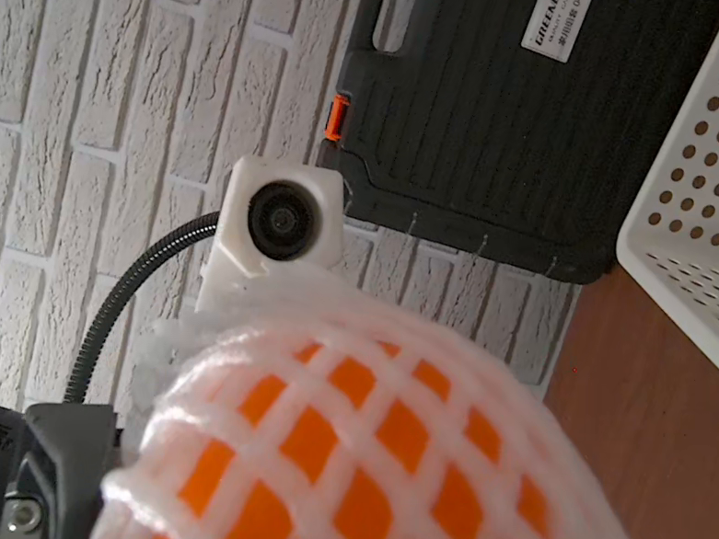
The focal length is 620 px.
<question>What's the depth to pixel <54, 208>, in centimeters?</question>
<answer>Around 62.2 cm.</answer>
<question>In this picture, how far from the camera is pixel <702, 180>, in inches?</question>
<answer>Maybe 16.1 in.</answer>
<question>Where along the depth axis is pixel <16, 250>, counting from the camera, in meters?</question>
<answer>It's about 0.625 m away.</answer>
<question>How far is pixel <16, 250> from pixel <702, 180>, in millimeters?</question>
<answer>~615 mm</answer>
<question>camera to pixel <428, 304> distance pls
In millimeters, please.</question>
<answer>The depth is 679 mm.</answer>
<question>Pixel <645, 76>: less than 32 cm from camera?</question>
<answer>No</answer>
